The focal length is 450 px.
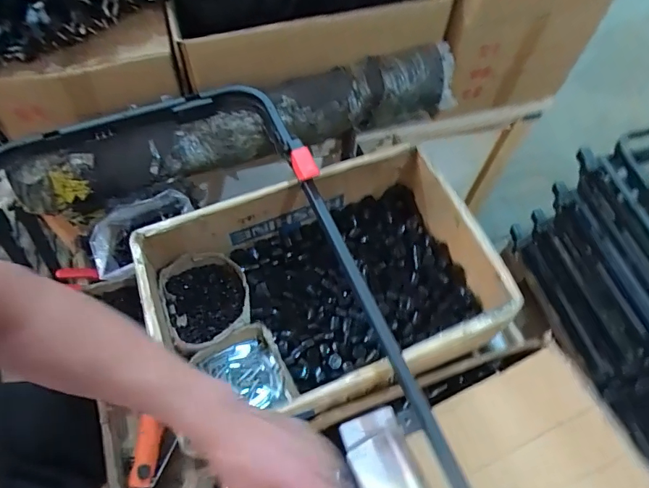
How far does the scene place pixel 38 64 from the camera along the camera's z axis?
81.1 centimetres

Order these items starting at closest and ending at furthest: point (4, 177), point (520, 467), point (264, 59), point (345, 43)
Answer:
point (520, 467)
point (4, 177)
point (345, 43)
point (264, 59)

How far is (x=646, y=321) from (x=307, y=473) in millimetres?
1232

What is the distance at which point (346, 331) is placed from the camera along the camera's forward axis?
787 millimetres

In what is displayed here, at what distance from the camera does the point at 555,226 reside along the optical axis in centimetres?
145.9

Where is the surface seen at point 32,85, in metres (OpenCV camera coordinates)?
(-0.524, -0.285, 0.817)

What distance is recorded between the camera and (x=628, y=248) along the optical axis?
121.6 centimetres

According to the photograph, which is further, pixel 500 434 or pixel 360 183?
pixel 360 183

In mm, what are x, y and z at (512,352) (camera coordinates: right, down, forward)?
(285, 164, 690)

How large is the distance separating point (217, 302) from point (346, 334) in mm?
230

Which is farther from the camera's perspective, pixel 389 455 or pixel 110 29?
pixel 110 29

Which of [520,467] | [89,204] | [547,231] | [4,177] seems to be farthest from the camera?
[547,231]

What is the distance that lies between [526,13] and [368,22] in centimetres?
31.5

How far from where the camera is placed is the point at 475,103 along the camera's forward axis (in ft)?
3.547

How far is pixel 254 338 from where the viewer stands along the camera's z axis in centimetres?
77.4

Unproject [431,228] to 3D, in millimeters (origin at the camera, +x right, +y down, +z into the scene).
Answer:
(197, -29, 837)

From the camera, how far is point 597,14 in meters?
0.944

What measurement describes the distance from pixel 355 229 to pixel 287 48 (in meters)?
0.432

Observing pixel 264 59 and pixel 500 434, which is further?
pixel 264 59

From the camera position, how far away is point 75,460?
0.878m

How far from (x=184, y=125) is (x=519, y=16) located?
0.675 m

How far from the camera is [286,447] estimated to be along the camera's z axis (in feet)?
1.379

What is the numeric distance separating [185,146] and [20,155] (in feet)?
0.863
